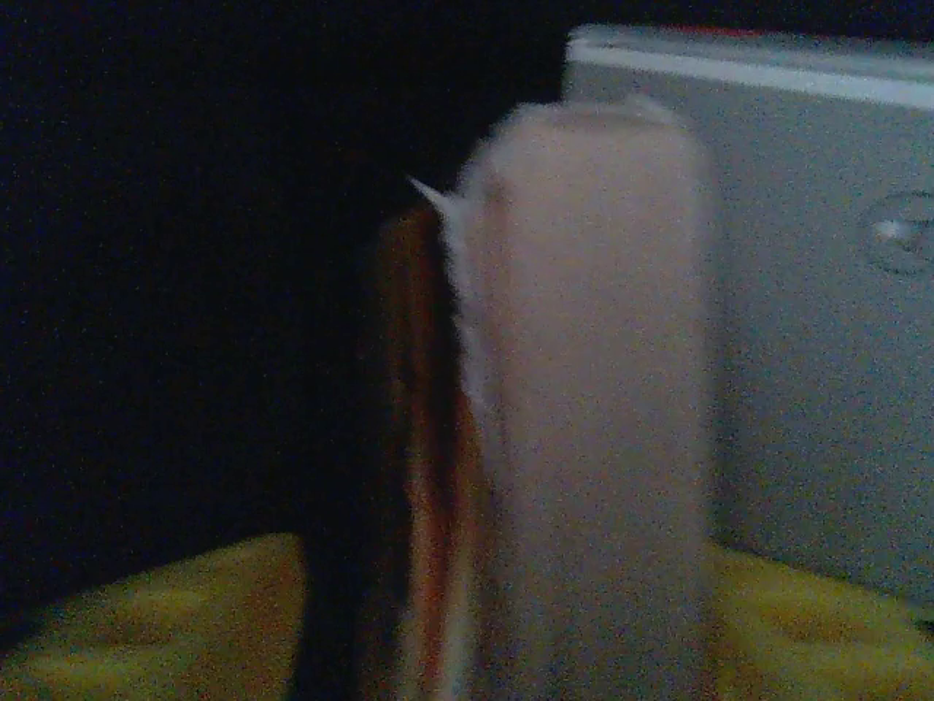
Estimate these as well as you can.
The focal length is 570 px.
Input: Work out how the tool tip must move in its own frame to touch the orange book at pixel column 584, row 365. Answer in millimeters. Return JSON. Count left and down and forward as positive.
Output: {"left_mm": -12, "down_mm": -43, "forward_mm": -14}
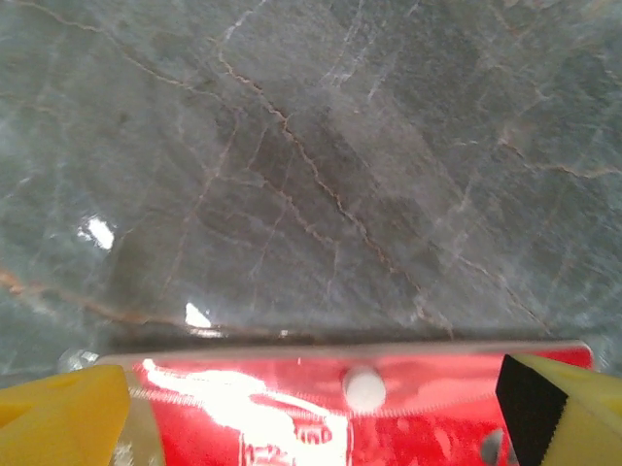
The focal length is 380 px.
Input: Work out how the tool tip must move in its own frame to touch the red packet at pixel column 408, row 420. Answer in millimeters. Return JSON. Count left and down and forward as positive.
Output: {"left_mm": -32, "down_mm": 36, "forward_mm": 16}
